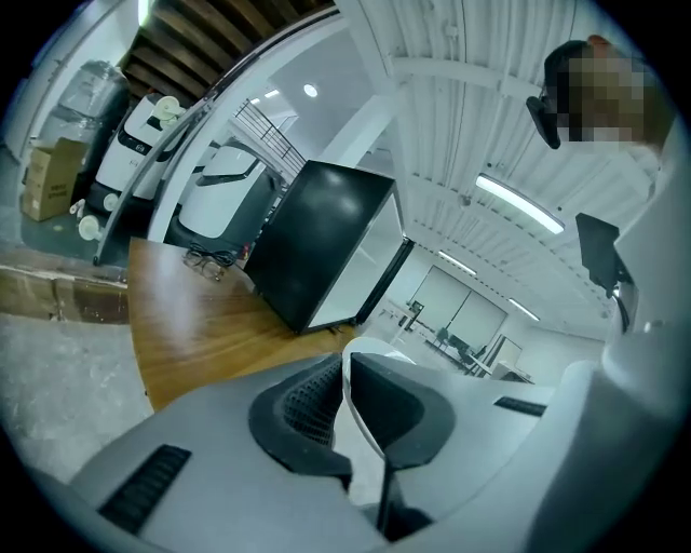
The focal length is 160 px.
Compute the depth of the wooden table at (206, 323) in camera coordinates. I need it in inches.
12.1in
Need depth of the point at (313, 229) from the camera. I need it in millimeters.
507mm
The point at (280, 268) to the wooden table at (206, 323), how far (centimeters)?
28.8cm
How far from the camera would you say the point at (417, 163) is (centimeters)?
267.2cm
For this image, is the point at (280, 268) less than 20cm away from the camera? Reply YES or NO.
NO
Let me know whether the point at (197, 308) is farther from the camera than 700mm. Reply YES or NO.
NO
